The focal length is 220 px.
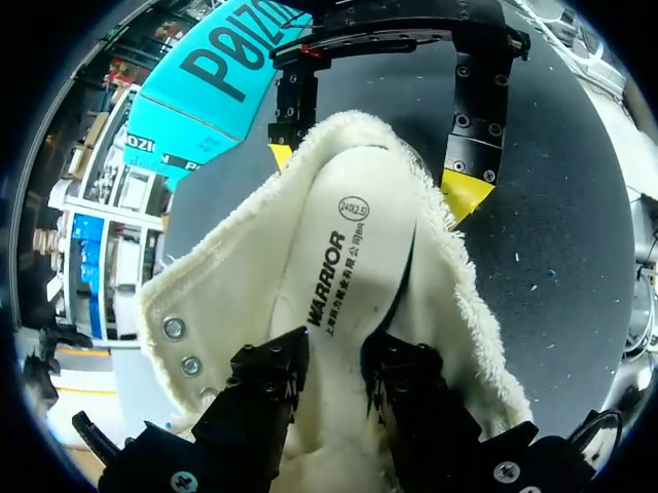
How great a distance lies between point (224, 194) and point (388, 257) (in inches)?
8.33

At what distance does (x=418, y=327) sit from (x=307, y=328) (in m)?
0.055

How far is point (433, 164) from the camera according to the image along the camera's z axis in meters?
0.109

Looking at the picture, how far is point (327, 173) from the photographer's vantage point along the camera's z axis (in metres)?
0.108

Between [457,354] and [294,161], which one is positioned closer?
[457,354]

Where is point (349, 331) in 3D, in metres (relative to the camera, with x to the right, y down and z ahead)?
(0.006, 0.037, 0.099)

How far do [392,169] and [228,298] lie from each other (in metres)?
0.096

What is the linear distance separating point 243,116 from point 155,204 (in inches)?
82.65

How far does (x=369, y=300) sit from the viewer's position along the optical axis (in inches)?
3.79

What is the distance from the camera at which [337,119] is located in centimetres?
8.9

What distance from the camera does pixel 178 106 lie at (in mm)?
143

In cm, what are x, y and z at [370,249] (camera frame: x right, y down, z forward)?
(1.6, -0.2, 9.8)

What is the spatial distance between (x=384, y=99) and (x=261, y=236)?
132 millimetres

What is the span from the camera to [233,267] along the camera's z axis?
9.0 cm

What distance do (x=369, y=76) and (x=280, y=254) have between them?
0.165 meters

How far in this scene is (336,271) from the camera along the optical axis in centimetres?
10.4

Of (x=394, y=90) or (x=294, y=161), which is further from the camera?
(x=394, y=90)

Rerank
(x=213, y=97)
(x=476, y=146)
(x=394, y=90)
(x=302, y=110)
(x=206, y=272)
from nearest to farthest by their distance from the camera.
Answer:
(x=476, y=146), (x=206, y=272), (x=302, y=110), (x=394, y=90), (x=213, y=97)

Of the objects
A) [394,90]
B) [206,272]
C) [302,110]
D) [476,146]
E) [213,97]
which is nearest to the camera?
[476,146]

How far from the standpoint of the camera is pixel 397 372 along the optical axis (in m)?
0.068

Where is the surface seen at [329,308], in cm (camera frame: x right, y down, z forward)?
(-0.3, 2.7, 10.4)

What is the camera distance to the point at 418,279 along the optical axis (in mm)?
83

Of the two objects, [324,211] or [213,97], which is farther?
[213,97]
